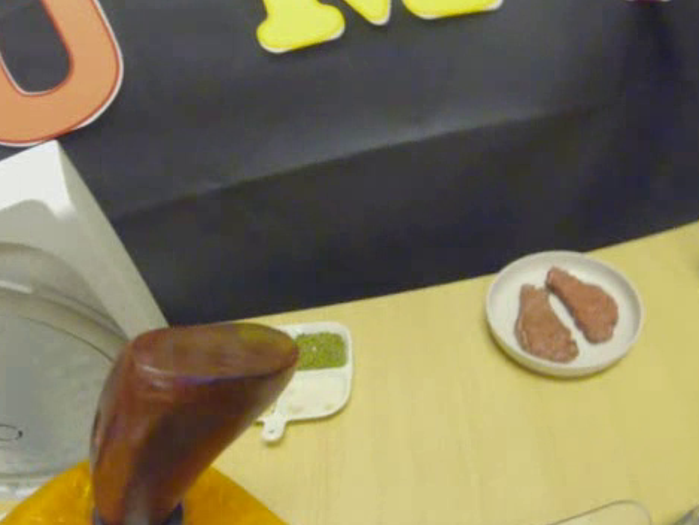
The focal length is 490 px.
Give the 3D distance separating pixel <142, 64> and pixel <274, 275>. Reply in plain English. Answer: In the real scene, pixel <142, 64> and pixel <274, 275> are separated by 39.5 centimeters, point to point.
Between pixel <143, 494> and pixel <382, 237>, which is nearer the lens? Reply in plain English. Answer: Out of pixel <382, 237> and pixel <143, 494>, closest to the camera is pixel <143, 494>.
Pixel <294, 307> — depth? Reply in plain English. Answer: The z-distance from the camera to pixel <294, 307> is 75.4 centimeters.
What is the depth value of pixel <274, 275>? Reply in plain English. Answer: Along the camera's viewing axis, pixel <274, 275> is 72.3 centimeters out.
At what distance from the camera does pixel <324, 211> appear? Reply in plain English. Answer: The distance from the camera to pixel <324, 211> is 68.7 centimeters.
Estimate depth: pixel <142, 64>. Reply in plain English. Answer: Measured from the camera, pixel <142, 64> is 55.1 centimeters away.
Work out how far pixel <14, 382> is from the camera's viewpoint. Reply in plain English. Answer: The camera is separated from pixel <14, 382> by 16.6 centimeters.
